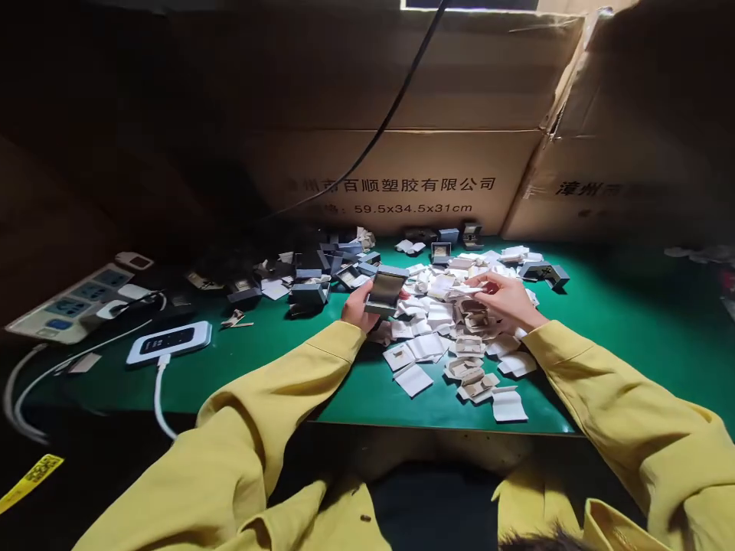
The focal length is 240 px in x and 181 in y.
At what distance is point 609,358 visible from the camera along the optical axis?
247 mm

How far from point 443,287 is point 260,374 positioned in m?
0.305

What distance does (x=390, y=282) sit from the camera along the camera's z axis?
361 mm

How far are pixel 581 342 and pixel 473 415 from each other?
0.184 m

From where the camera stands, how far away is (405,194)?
1.796 feet

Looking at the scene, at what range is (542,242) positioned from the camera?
0.597m

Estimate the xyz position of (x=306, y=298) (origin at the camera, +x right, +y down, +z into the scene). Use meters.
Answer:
(-0.103, 0.054, 0.455)

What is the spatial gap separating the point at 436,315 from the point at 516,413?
0.664 feet

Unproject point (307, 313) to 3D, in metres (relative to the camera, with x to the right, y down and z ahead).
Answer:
(-0.107, 0.092, 0.472)

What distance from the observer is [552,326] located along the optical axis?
28.5cm

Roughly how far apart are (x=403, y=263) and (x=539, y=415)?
17.36 inches

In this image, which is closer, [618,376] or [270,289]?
[618,376]

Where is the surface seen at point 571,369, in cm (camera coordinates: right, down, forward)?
(24.8, 15.4, 26.1)

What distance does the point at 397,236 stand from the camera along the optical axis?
0.665 meters

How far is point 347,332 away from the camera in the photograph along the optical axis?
0.341 m

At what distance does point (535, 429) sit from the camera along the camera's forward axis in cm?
27.5

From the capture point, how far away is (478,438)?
0.353m

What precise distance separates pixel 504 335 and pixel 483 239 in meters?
0.373

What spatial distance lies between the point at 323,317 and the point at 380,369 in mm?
168
